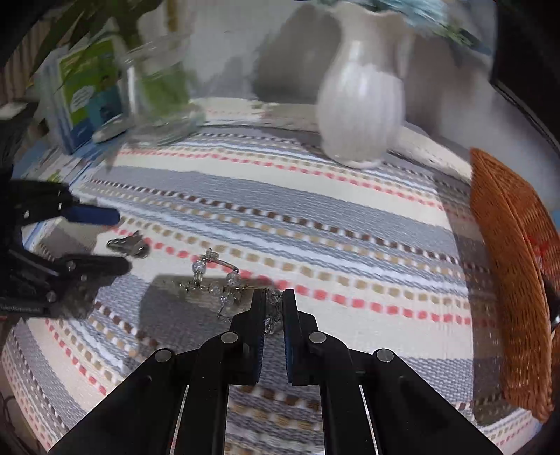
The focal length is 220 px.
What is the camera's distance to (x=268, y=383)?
100mm

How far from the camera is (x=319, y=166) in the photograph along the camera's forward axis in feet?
0.70

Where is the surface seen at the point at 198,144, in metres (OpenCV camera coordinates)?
(-0.102, -0.125, 0.251)

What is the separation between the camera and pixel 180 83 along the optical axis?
8.35 inches

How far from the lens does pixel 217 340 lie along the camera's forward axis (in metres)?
0.07

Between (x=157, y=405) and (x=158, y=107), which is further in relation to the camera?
(x=158, y=107)

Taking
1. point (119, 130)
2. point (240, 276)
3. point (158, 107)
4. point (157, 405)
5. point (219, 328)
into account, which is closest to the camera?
point (157, 405)

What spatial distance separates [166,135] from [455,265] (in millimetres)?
373

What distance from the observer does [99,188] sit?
0.684 feet

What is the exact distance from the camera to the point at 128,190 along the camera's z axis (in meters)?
0.20

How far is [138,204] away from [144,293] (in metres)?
0.10

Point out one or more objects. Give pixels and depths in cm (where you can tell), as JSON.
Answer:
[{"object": "white vase", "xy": [360, 102], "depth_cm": 15.1}, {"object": "striped woven cloth", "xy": [315, 196], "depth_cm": 18.6}, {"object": "wicker basket", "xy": [508, 279]}]

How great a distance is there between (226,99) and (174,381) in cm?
36.3

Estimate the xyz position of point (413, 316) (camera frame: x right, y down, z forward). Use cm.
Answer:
(9.4, 5.3, 11.9)

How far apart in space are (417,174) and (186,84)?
0.32m

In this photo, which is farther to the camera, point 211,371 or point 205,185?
point 205,185

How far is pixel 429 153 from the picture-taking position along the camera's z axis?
0.22 m

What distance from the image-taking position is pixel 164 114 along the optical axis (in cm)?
23.3
